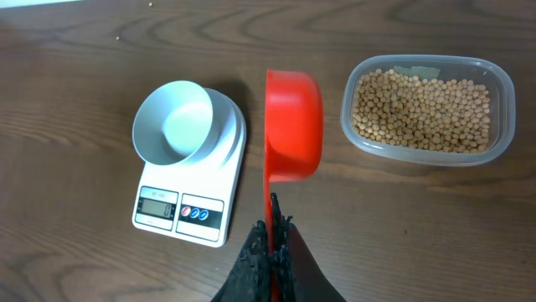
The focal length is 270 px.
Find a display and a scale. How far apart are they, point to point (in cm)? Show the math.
Display: at (153, 208), depth ≈ 39.8 cm
Scale: at (185, 196), depth ≈ 38.5 cm
Gap in the image plane ≈ 5.4 cm
Depth gap = 39.8 - 38.5 = 1.3 cm
Straight-line distance = √(gap in the image plane² + depth gap²) = √(5.4² + 1.3²) = 5.6 cm
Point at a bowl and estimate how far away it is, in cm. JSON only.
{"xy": [461, 67], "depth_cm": 29.1}
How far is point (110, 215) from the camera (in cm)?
43.7
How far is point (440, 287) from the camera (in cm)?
29.1
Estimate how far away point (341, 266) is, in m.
0.32
